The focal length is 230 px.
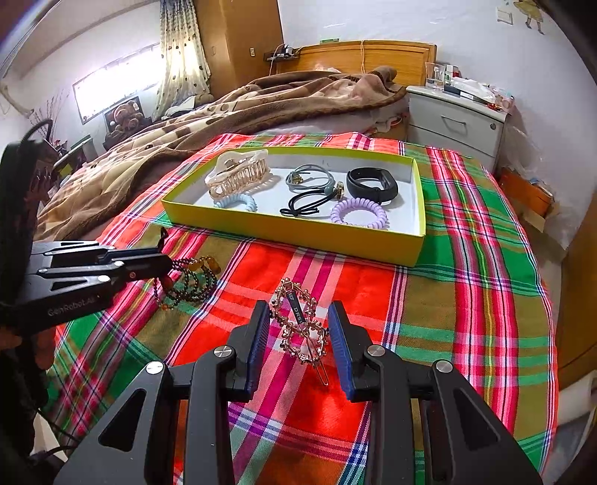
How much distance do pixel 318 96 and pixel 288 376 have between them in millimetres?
1159

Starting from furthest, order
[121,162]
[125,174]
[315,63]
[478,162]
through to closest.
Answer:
[315,63]
[121,162]
[125,174]
[478,162]

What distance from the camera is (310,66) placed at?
1370mm

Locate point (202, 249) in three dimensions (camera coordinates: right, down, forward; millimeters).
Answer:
(-94, -1, 215)

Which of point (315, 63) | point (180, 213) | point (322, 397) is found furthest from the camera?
point (315, 63)

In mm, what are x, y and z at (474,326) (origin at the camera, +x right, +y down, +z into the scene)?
(131, 56, 125)

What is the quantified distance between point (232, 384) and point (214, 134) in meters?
0.634

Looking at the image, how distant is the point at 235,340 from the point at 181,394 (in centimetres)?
3.1

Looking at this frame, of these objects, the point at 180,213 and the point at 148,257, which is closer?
the point at 148,257

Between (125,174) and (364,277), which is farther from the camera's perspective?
(125,174)

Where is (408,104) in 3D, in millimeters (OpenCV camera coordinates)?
(478, -626, 752)

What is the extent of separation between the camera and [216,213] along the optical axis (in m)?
0.210

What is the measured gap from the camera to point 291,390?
0.120 metres

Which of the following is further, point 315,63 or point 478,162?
point 315,63

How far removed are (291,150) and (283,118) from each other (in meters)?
0.360

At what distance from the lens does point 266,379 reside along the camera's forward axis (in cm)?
12.6

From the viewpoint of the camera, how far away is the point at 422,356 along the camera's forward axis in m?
0.122

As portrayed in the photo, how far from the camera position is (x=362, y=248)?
0.578 ft

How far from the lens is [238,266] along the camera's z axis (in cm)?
19.4

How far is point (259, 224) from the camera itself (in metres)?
0.198

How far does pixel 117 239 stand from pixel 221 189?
177 mm

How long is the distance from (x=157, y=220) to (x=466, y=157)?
1.693 ft

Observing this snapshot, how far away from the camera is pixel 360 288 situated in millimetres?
166
